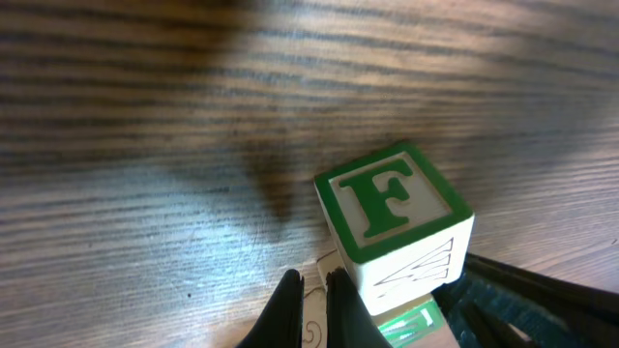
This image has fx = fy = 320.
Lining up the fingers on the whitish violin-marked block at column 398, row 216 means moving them 2.2 centimeters to the right and 3.1 centimeters up.
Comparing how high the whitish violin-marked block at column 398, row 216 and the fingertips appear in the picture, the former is higher.
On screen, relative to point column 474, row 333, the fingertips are higher.
